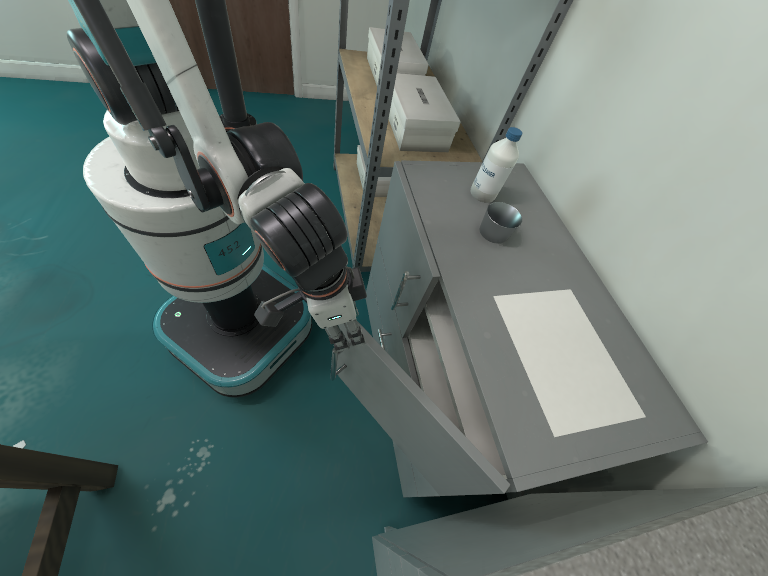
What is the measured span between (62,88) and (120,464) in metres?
2.453

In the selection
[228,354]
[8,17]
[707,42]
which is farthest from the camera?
[8,17]

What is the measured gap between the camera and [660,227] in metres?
0.632

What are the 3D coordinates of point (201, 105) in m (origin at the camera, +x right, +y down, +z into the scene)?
(-0.162, -0.162, 0.283)

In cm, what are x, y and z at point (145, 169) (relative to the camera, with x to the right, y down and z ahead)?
(-42.8, -21.2, 57.2)

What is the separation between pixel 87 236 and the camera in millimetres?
1505

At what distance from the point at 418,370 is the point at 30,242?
6.014 ft

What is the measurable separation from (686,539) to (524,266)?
507mm

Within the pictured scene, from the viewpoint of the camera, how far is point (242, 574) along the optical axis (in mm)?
962

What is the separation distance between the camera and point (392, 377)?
569 mm

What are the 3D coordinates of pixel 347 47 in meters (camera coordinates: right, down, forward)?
(-0.260, -1.712, 2.272)

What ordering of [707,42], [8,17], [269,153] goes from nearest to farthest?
[269,153]
[707,42]
[8,17]

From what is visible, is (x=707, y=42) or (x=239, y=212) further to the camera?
(x=707, y=42)

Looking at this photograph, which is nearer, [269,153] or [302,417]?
[269,153]

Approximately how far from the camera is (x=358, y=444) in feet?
3.962

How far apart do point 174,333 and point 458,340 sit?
38.69 inches

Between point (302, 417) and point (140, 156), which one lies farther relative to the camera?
point (302, 417)

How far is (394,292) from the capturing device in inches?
38.97

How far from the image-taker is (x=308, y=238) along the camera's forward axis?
294mm

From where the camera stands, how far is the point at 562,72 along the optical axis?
831 mm

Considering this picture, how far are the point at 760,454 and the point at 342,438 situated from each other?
1.077 m

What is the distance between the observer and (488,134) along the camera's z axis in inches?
45.91

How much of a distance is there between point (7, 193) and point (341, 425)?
1.980 meters
